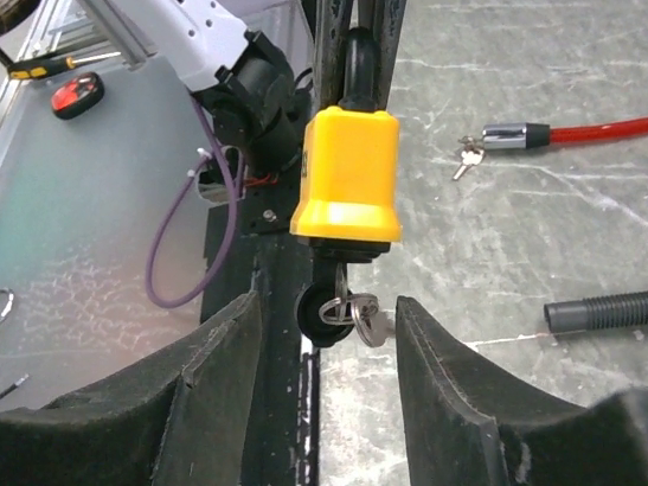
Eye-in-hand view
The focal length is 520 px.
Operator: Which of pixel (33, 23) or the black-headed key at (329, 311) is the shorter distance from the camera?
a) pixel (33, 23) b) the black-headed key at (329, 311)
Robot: b) the black-headed key at (329, 311)
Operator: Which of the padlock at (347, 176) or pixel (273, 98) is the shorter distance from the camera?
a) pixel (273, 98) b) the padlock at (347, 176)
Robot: b) the padlock at (347, 176)
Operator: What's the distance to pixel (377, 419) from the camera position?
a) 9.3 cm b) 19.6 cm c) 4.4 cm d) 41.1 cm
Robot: d) 41.1 cm
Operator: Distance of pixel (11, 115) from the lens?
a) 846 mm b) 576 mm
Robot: a) 846 mm
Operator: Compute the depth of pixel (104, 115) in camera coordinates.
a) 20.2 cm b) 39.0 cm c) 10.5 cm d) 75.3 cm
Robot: d) 75.3 cm
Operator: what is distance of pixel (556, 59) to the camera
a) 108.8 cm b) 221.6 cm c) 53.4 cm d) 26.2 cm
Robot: c) 53.4 cm
